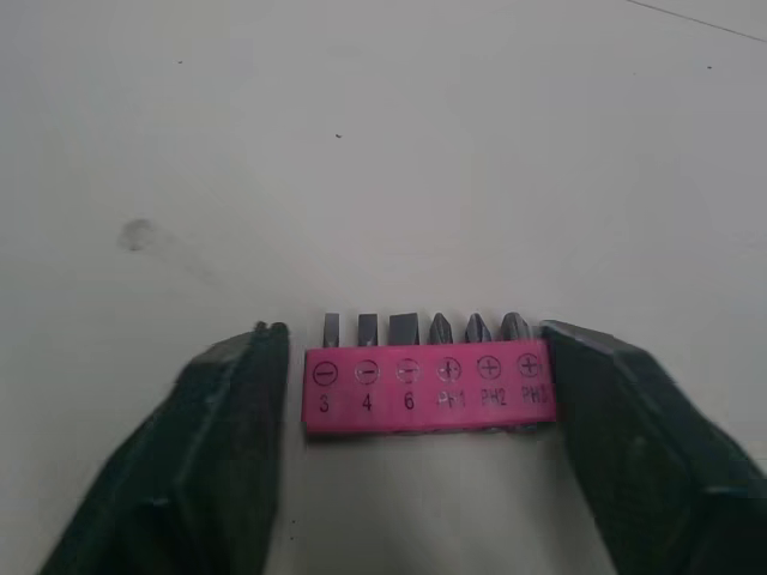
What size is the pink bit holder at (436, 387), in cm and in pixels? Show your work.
Real size ≈ 4.7 cm
Opposite edges: (303, 393), (551, 382)
Size in pixels = sqrt((551 - 303)^2 + (393 - 382)^2) = 248 px
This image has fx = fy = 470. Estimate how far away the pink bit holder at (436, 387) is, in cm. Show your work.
Distance = focal length * real size / size in pixels = 470 * 4.7 / 248 = 8.9 cm
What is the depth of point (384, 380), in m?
0.088
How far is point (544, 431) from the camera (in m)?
0.093
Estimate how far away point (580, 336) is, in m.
0.083
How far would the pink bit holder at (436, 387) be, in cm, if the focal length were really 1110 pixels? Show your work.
Distance = focal length * real size / size in pixels = 1110 * 4.7 / 248 = 21.0 cm
